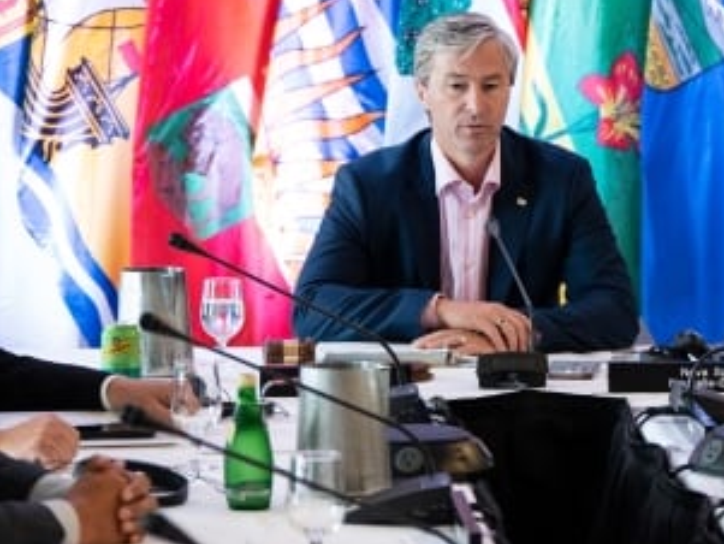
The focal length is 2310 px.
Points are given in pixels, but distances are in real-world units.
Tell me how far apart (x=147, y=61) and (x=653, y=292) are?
4.89 feet

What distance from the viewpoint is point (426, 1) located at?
6116mm

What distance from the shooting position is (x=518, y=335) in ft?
15.5

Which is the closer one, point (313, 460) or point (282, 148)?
point (313, 460)

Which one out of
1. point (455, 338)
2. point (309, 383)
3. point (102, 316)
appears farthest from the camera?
point (102, 316)

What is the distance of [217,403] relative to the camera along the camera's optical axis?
4167 millimetres

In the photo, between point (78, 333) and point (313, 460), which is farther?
point (78, 333)

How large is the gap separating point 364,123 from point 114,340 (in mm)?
1659

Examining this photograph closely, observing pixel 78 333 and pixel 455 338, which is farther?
pixel 78 333

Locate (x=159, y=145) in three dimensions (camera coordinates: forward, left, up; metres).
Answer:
(6.02, 0.52, 0.33)

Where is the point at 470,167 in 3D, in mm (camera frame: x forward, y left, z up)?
(5163, -242, 234)

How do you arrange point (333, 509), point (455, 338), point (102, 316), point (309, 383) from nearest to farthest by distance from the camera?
point (333, 509) < point (309, 383) < point (455, 338) < point (102, 316)

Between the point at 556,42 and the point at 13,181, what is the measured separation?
148cm

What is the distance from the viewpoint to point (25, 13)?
19.8ft

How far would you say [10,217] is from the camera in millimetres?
6019

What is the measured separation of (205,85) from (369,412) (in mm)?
2938

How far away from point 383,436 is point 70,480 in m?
0.45

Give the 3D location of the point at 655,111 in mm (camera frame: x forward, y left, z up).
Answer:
(6201, -792, 432)

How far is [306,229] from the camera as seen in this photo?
239 inches

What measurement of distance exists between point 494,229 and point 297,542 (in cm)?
194

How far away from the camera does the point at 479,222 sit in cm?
521

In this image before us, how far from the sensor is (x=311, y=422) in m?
3.26

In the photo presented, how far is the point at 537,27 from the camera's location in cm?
618
